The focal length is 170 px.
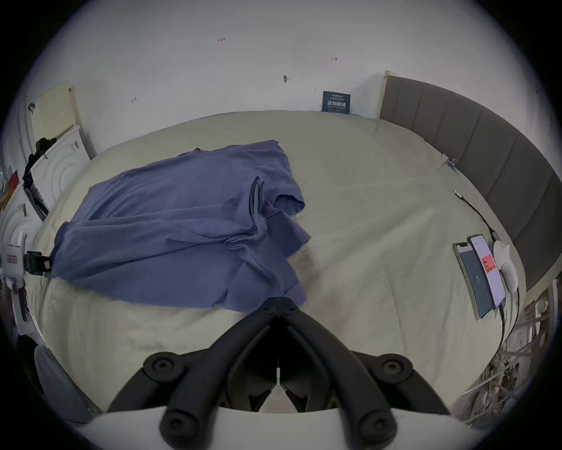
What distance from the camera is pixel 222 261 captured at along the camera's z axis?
0.162 meters

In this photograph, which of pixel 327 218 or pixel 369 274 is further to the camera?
pixel 327 218

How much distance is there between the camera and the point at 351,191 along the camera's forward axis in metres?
0.254

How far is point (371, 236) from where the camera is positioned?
19.8 centimetres

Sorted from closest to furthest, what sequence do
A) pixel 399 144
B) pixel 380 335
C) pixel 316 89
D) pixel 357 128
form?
pixel 380 335 < pixel 399 144 < pixel 357 128 < pixel 316 89

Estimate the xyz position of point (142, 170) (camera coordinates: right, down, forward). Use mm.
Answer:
(-339, -133, 299)

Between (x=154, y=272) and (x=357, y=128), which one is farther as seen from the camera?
(x=357, y=128)

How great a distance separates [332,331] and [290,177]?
21.3 centimetres

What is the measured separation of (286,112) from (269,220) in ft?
2.505

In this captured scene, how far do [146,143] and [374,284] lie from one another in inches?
35.90

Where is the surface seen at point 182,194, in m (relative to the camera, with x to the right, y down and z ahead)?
(-0.160, -0.050, 0.237)

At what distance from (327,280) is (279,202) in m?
0.120

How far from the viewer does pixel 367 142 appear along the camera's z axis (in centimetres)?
40.4

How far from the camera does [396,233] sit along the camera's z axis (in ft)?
0.655

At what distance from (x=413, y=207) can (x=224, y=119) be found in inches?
31.12

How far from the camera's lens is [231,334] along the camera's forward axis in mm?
64

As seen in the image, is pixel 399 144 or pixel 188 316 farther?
pixel 399 144

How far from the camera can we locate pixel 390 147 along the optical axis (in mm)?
392

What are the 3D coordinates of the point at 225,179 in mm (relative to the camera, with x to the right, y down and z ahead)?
(-90, -74, 254)

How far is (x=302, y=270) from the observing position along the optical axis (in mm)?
173

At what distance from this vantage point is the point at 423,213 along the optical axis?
223mm

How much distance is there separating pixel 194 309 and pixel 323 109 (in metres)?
1.077

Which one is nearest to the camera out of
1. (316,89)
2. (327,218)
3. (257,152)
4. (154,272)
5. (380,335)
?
(380,335)
